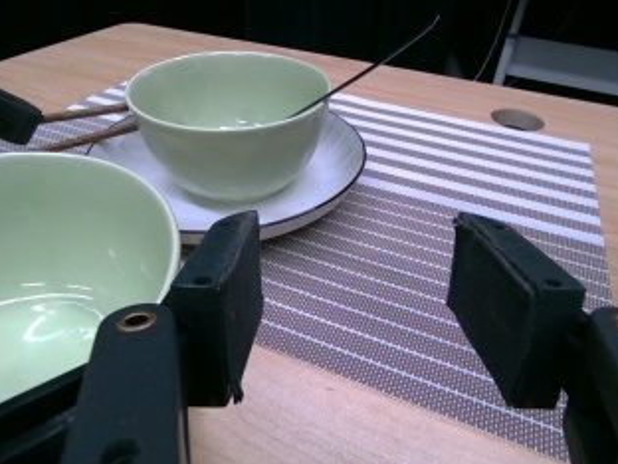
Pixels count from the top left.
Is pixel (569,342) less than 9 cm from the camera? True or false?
true
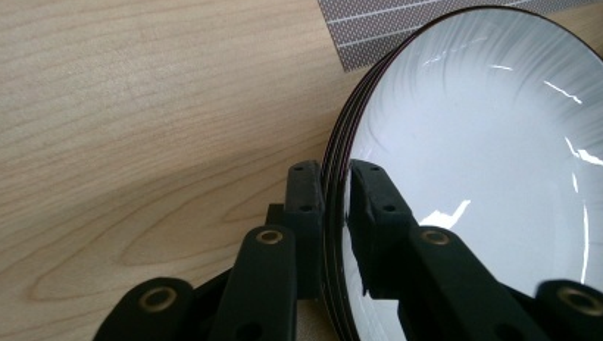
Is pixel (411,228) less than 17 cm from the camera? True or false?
true
